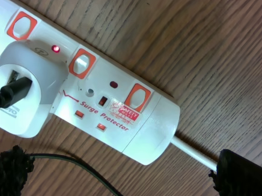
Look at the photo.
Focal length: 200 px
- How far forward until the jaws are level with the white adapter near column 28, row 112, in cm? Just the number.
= 4.2
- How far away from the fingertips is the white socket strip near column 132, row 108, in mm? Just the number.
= 72
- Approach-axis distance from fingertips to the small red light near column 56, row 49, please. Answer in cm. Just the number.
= 8.1
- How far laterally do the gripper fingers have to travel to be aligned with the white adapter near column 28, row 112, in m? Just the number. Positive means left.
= +0.066
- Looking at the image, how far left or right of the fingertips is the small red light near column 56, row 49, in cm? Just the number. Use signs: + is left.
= +5.4
